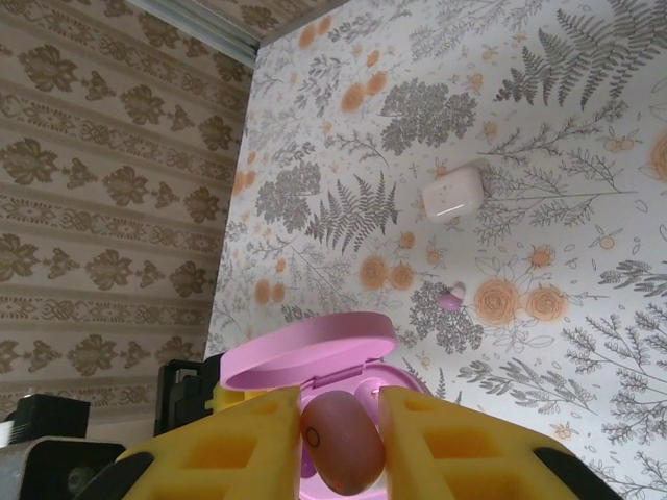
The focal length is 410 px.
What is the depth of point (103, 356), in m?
0.67
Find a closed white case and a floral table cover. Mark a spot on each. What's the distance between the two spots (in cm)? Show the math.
Closed white case: pixel (452, 193), depth ≈ 38.4 cm
Floral table cover: pixel (542, 125), depth ≈ 35.5 cm
Difference in the image plane ≈ 9.0 cm
Depth difference = 38.4 − 35.5 = 2.9 cm
Distance = √(difference in the image plane² + depth difference²) = √(9.0² + 2.9²) = 9.5 cm
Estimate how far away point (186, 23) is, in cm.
71.7
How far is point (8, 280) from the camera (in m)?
0.58
